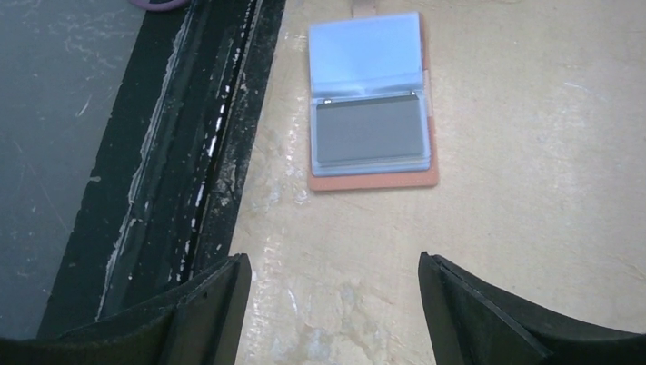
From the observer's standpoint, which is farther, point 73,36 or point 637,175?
point 73,36

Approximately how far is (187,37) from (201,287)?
1.139ft

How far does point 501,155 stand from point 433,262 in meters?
0.212

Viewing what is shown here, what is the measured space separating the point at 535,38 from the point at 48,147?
0.459 meters

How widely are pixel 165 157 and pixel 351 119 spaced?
17.2 cm

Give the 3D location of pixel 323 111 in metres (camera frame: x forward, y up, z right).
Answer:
(0.335, 0.061, 0.001)

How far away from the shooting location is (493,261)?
0.960 ft

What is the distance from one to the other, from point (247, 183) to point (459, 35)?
0.228m

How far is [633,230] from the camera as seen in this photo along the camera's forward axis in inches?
10.98

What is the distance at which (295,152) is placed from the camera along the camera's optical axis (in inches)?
13.60

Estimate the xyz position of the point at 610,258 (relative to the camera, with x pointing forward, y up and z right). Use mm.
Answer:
(277, -55, 210)

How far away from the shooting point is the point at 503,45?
33.2 centimetres

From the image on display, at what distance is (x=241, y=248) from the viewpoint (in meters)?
0.334

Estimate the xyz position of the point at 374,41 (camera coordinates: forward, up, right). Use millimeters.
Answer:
(337, 122, 45)

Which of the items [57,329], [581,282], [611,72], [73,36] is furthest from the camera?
[73,36]

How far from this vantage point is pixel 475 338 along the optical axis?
0.090 meters

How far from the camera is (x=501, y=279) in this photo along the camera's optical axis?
0.289 metres

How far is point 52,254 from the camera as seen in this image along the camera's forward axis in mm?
357

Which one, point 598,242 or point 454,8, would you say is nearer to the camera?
point 598,242

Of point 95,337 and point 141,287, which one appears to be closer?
point 95,337

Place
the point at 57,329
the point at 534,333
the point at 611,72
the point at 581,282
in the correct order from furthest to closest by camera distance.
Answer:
the point at 57,329 → the point at 611,72 → the point at 581,282 → the point at 534,333

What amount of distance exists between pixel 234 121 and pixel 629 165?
1.072ft

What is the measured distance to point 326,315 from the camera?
308mm
